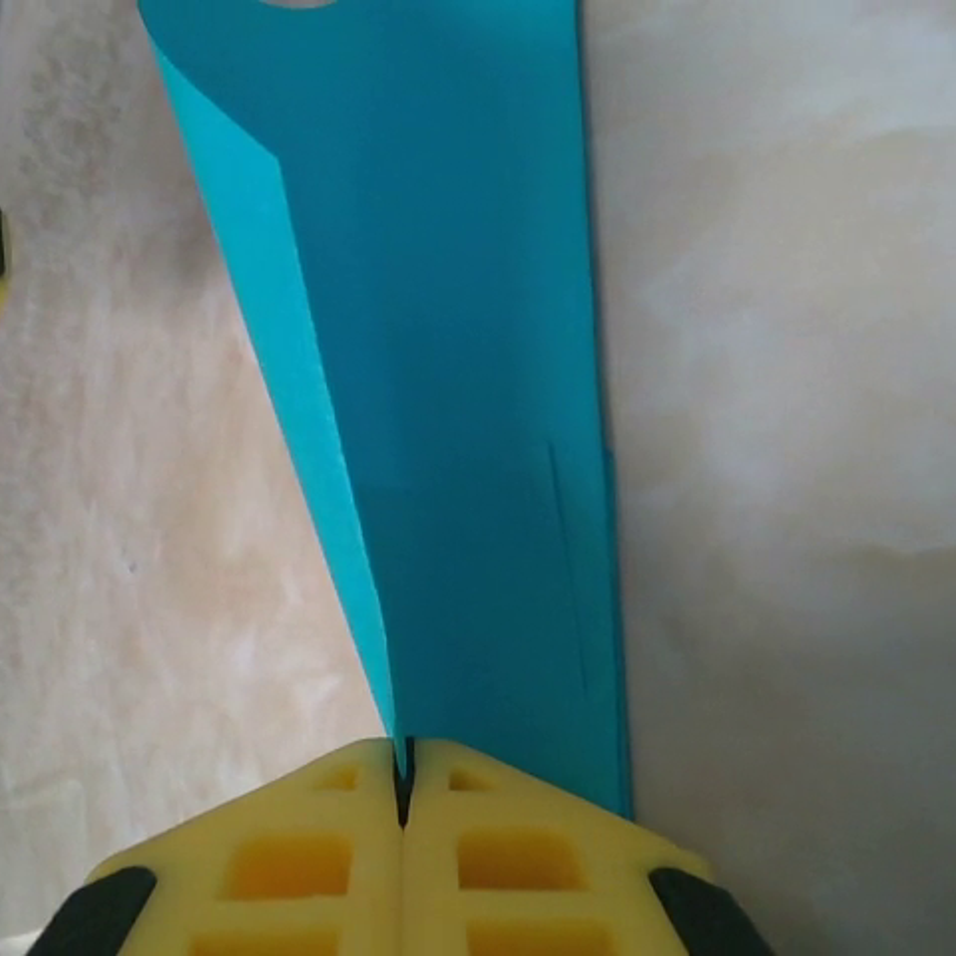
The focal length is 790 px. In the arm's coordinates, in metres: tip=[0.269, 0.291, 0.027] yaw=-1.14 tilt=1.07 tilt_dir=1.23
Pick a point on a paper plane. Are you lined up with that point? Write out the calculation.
Paper plane: at (463, 399)
Where the gripper would land, going straight down: (509, 769)
Offset right in the picture ≈ 0.008 m, ignoring height (the point only appears left of the landing spot because of the viewpoint)
Offset up in the picture ≈ 0.046 m
Picture right, in the arm's axes = (cos(yaw), sin(yaw)) = (cos(-1.14), sin(-1.14)) = (0.418, -0.909)
Picture up, in the arm's axes = (-sin(yaw), cos(yaw)) = (0.909, 0.418)
Move = offset right × picture right + offset up × picture up = 0.008 × (0.418, -0.909) + 0.046 × (0.909, 0.418) = (0.045, 0.012) m
New position = tip + move = (0.269, 0.291) + (0.045, 0.012) = (0.314, 0.303) m
Length of the move = √(0.045² + 0.012²) = 0.047 m
Lined up (within 0.02 m)? 0.047 ≥ 0.02, so no
